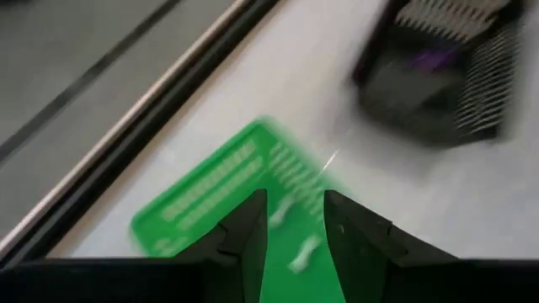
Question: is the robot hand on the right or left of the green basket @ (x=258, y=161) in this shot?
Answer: right

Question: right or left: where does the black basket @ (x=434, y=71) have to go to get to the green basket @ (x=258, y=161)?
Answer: left

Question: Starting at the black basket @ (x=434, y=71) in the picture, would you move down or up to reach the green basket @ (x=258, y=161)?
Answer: down

